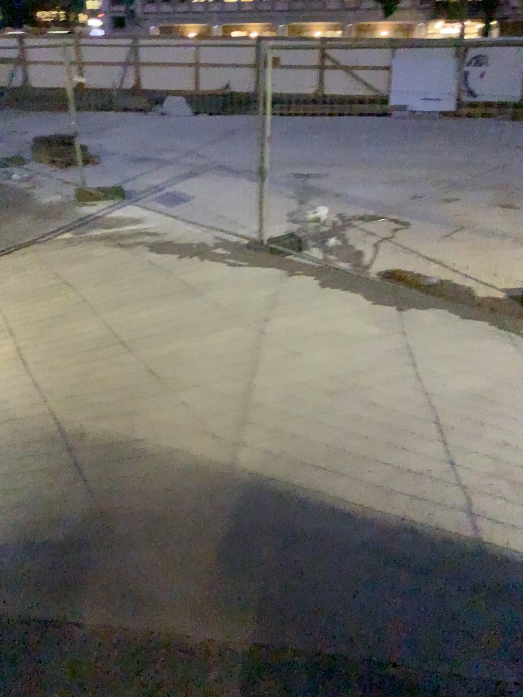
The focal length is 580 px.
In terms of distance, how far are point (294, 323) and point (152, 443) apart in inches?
65.2

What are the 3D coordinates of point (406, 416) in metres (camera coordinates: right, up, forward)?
(0.70, -0.36, 2.78)

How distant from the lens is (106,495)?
2.21m

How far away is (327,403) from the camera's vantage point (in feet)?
9.53

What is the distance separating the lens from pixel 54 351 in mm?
3580

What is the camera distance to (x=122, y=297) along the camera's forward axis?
452 cm

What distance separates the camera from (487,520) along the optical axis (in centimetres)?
207

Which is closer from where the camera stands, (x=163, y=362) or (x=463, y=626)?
(x=463, y=626)

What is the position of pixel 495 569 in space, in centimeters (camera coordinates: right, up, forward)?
(75, -73, 185)

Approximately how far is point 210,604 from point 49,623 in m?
0.46

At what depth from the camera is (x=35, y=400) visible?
9.75ft

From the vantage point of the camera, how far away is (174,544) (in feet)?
6.42

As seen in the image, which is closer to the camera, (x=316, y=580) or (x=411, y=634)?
(x=411, y=634)

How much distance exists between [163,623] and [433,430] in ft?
5.01

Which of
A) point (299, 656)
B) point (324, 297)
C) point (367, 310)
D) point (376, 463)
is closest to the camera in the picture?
point (299, 656)

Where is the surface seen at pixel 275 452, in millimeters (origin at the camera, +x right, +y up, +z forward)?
(64, -481, 2498)

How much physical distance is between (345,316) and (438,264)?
0.94 metres

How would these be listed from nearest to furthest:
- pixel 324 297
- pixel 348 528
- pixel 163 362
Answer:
pixel 348 528 → pixel 163 362 → pixel 324 297

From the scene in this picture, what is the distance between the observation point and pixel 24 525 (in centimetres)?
204

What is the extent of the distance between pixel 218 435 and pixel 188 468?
0.91 feet

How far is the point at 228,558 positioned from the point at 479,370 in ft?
6.46

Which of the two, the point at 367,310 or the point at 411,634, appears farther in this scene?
the point at 367,310

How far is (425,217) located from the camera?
4.42 meters
